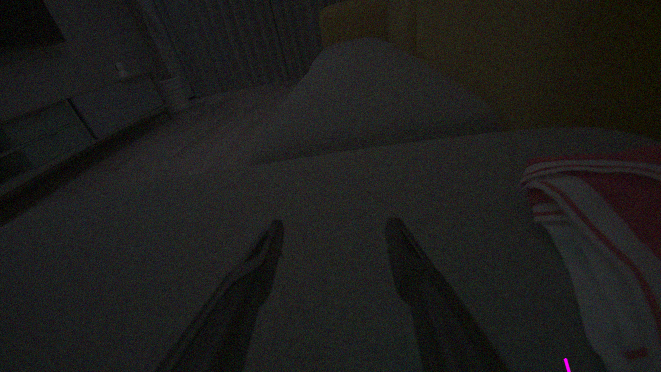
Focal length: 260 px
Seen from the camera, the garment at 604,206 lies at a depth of 0.148 m.
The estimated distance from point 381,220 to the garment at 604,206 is 0.142 m.
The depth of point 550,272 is 0.158 m.
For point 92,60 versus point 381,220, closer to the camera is point 381,220.
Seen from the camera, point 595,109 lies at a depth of 0.399 m.
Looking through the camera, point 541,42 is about 0.410 m away.
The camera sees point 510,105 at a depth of 0.510 m.
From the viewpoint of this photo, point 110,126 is 1.979 m away.
